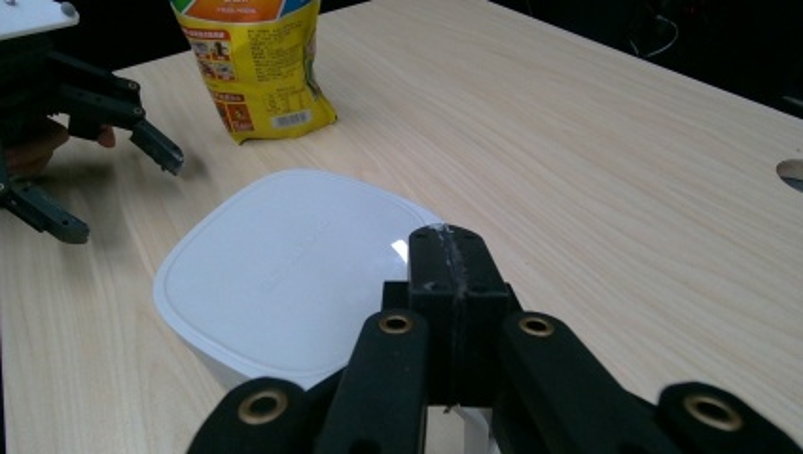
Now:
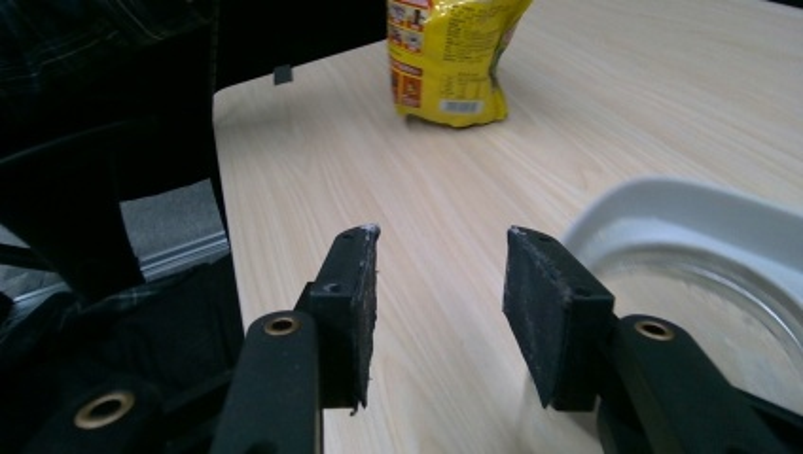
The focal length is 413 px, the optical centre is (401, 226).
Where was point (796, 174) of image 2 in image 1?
[524, 169]
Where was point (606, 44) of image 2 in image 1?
[411, 56]
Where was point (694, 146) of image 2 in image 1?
[458, 148]
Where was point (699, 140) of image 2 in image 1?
[463, 143]
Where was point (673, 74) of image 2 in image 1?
[457, 84]
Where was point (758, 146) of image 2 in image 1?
[504, 146]
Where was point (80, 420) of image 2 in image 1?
on the gripper
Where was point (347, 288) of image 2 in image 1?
on the gripper
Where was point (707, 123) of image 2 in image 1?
[472, 128]
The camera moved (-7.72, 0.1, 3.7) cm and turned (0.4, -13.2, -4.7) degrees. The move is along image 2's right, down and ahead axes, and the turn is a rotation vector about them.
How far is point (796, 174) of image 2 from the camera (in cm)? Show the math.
In image 1: (524, 169)
Lens distortion: small
Corrected for the turn = (524, 169) rotated by (-0.4, 13.2, 4.7) degrees = (642, 182)
Parallax in x = 642 - 796 = -154 px
Pixels from centre = 642 - 401 = 241 px
Depth = (focal length * move right - pixels from centre * move ahead) / parallax = (413 * (-7.72) - 241 * 3.7) / (-154) = (-3188.36 - 891.7) / (-154) = -4080.06 / (-154) = 26.5 cm
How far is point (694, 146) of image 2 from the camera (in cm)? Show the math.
In image 1: (458, 148)
Lens distortion: small
Corrected for the turn = (458, 148) rotated by (-0.4, 13.2, 4.7) degrees = (566, 155)
Parallax in x = 566 - 694 = -128 px
Pixels from centre = 566 - 401 = 165 px
Depth = (focal length * move right - pixels from centre * move ahead) / parallax = (413 * (-7.72) - 165 * 3.7) / (-128) = (-3188.36 - 610.5) / (-128) = -3798.86 / (-128) = 29.7 cm
